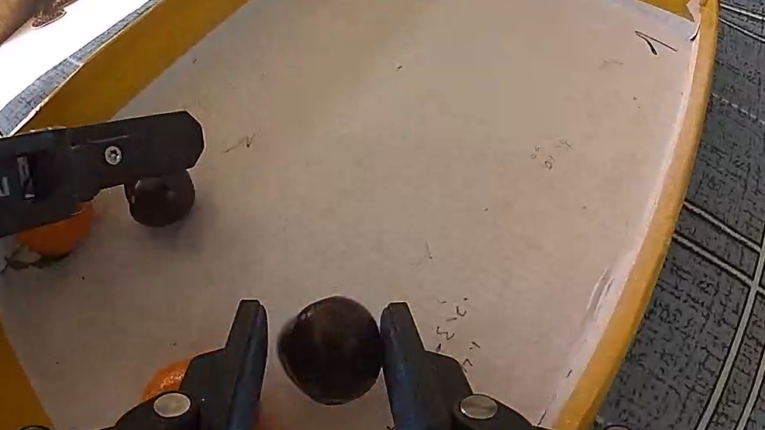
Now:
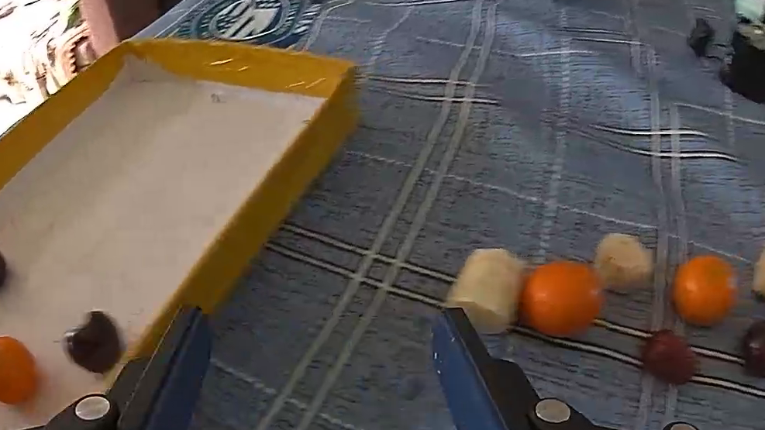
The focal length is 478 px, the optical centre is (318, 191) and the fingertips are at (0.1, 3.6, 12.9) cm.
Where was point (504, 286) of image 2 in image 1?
out of view
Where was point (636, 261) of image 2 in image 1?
out of view
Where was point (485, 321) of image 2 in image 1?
out of view
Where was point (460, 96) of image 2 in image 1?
out of view
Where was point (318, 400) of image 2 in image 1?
out of view
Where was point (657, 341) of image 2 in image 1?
out of view
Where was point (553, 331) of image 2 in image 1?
out of view
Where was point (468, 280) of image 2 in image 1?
out of view
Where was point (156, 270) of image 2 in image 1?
[476, 237]
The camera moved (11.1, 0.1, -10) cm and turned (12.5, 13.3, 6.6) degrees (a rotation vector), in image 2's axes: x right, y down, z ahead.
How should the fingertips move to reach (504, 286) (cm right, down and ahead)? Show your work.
Match in image 1: out of view, so can't triangulate
Depth ≈ 19.2 cm
Right of the camera ≈ 8.0 cm
Down from the camera ≈ 4.1 cm
Offset = (right, down, depth) − fingertips = (8.0, 4.1, 19.2) − (0.1, 3.6, 12.9) = (7.9, 0.5, 6.3) cm
Between the fingers? no
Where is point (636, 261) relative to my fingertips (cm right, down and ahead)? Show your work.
Match in image 1: out of view, so can't triangulate
Depth ≈ 19.7 cm
Right of the camera ≈ 15.8 cm
Down from the camera ≈ 3.5 cm
Offset = (right, down, depth) − fingertips = (15.8, 3.5, 19.7) − (0.1, 3.6, 12.9) = (15.7, -0.1, 6.8) cm
Between the fingers? no
